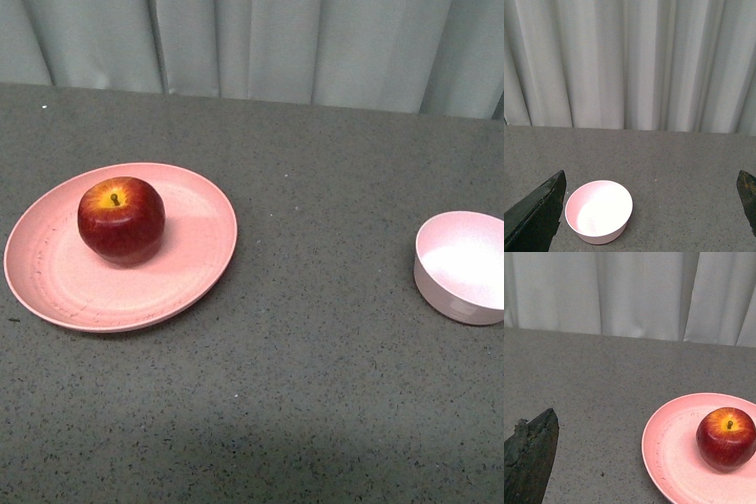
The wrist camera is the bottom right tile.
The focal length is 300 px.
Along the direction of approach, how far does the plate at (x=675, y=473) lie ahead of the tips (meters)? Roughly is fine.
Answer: 0.20 meters along the approach axis.
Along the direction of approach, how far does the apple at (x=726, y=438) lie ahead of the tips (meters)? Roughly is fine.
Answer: 0.20 meters along the approach axis.
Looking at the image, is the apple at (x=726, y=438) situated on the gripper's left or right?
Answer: I'm going with right.
